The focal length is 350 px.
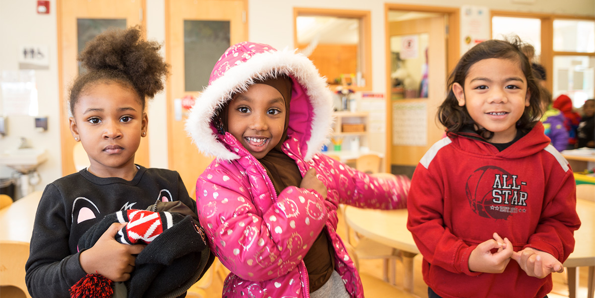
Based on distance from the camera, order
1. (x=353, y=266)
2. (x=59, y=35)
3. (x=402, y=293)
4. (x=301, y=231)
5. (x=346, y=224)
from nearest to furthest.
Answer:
1. (x=301, y=231)
2. (x=353, y=266)
3. (x=402, y=293)
4. (x=346, y=224)
5. (x=59, y=35)

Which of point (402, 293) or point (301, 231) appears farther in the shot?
point (402, 293)

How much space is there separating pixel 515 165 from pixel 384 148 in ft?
13.2

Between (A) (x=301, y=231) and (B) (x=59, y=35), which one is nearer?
(A) (x=301, y=231)

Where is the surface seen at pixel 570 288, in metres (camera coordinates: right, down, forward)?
(1.42, 0.72, 1.80)

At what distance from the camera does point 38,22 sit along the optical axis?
3.96 m

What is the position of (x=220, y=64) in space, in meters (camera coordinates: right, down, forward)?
(-0.20, -0.22, 0.92)

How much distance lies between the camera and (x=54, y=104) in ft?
13.3

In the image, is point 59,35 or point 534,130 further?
point 59,35

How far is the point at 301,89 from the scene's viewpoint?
1.06 metres

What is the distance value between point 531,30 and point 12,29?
777 cm

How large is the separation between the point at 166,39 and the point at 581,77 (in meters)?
6.75

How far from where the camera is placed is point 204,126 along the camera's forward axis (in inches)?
34.9

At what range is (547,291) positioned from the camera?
3.24 feet

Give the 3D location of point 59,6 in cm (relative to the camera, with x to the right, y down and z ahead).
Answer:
(-273, -163, 398)

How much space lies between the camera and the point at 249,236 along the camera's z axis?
73 cm

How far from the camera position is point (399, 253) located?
1.91 metres

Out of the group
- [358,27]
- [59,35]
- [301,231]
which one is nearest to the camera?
[301,231]

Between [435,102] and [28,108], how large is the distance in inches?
212

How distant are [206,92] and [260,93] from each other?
5.4 inches

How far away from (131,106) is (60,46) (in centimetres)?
398

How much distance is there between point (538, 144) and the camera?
99 centimetres

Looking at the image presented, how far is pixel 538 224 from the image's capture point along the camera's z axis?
3.27 ft
